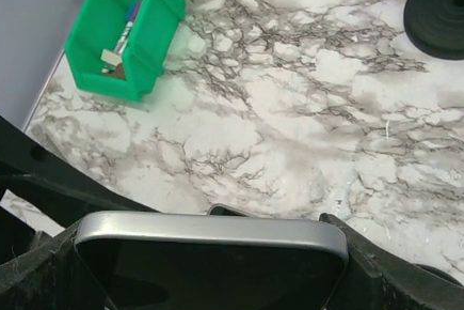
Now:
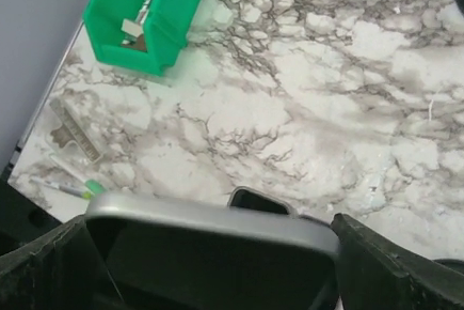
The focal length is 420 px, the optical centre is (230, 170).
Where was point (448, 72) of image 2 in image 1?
[401, 93]
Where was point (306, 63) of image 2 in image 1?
[275, 88]
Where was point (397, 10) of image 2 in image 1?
[355, 39]
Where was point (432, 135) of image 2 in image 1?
[390, 151]
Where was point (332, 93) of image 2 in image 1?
[299, 115]
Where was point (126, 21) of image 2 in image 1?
[105, 51]
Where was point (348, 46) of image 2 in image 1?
[312, 72]
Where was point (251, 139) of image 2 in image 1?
[225, 159]
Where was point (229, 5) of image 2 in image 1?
[203, 36]
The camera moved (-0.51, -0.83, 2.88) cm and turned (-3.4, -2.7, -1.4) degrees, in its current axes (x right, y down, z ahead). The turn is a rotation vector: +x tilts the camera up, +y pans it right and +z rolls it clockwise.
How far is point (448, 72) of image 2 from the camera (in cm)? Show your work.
Same point in image 1: (401, 93)
Lens distortion: small
Corrected for the turn = (401, 93) rotated by (3.4, 2.7, 1.4) degrees = (429, 70)
Parallax in x = 429 − 448 = -19 px
Pixels from centre = 429 − 230 = 199 px
Depth = (focal length × move right − pixels from centre × move ahead) ÷ parallax = (420 × (-0.51) − 199 × 2.88) ÷ (-19) = (-214.2 − 573.12) ÷ (-19) = -787.32 ÷ (-19) = 41.4 cm
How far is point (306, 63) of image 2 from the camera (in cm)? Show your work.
Same point in image 1: (275, 88)
Lens distortion: small
Corrected for the turn = (275, 88) rotated by (3.4, 2.7, 1.4) degrees = (298, 63)
Parallax in x = 298 − 306 = -8 px, too small to triangulate
Depth by eye ≈ 47.5 cm
